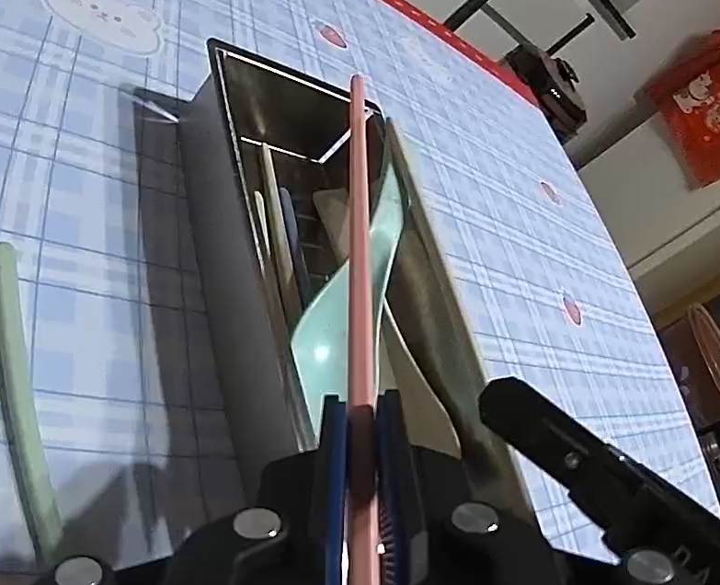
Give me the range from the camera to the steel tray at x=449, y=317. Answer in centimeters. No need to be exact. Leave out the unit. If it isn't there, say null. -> 22
